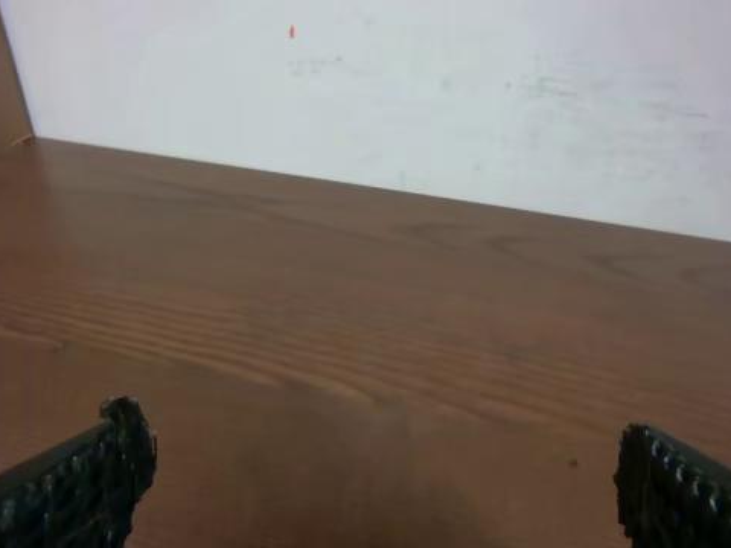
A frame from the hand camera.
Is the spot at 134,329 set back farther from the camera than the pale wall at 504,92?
No.
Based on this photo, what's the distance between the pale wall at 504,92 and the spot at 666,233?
0.263 m.
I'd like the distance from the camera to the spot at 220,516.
0.248 m.
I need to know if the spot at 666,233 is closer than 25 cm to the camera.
No.
